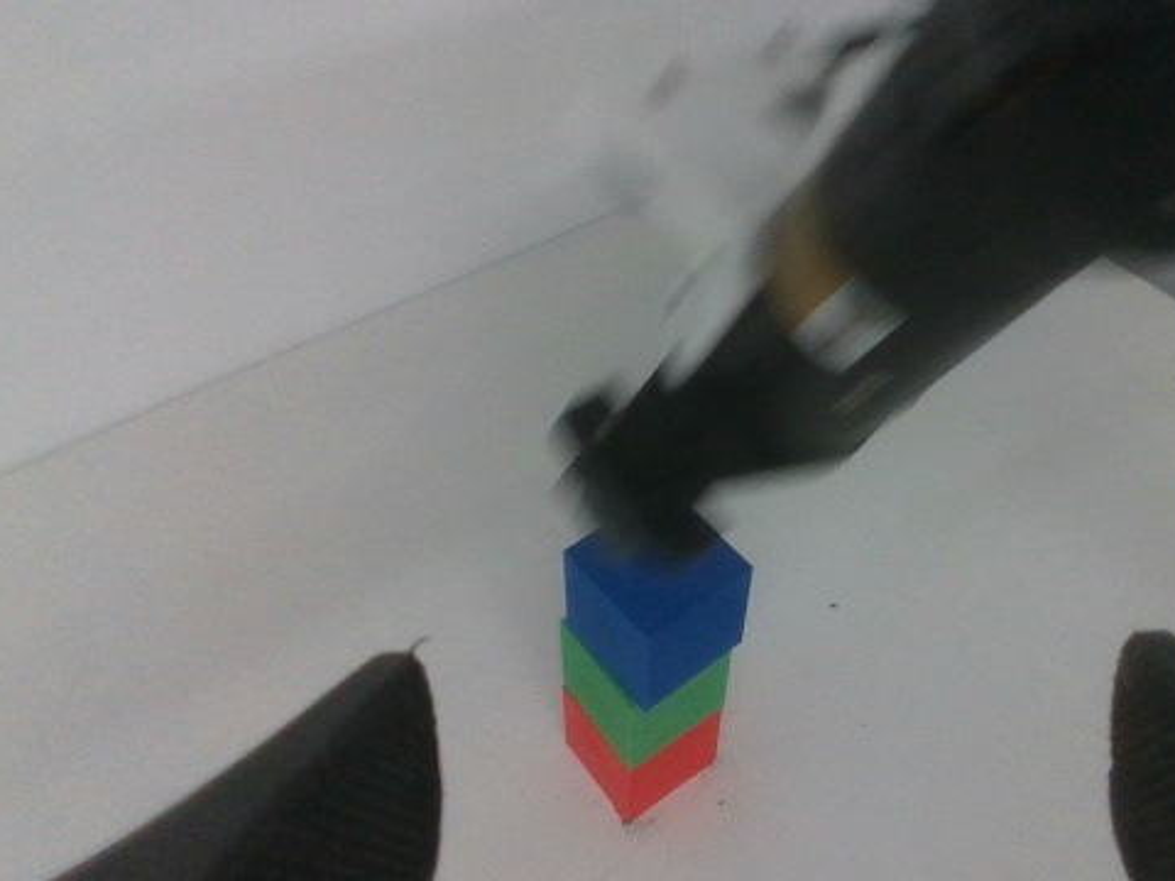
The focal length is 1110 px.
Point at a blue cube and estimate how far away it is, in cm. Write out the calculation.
Pixel: (657, 610)
Edge pixels: (570, 621), (743, 625)
Size in the image = √((743 − 570)² + (625 − 621)²) = 173 px
Physical size ≈ 6.7 cm
Depth = focal length × physical size ÷ size in the image = 1110 × 6.7 ÷ 173 = 43.0 cm
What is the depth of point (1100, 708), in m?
0.54
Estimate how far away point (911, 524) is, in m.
0.61
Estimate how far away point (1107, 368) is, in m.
0.71
